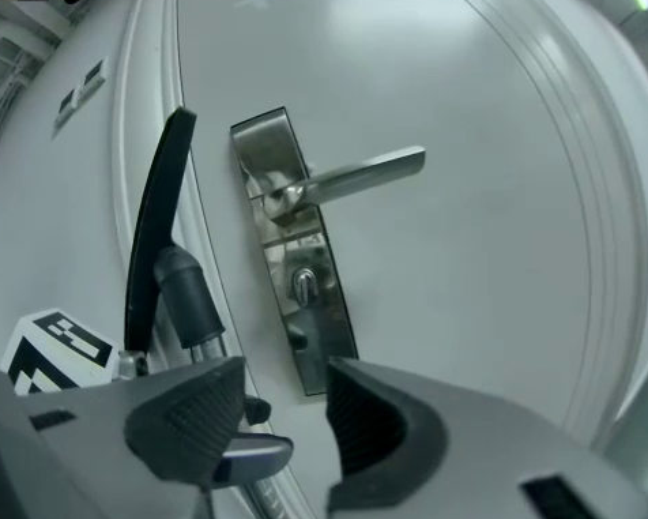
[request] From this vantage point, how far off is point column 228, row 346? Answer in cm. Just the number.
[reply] 21.2
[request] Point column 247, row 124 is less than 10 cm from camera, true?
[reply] no
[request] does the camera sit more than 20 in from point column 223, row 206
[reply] no
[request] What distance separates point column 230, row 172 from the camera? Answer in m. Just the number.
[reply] 0.203
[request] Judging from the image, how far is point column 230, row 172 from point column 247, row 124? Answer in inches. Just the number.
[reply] 2.3
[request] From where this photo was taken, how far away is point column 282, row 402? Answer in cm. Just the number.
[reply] 22.4
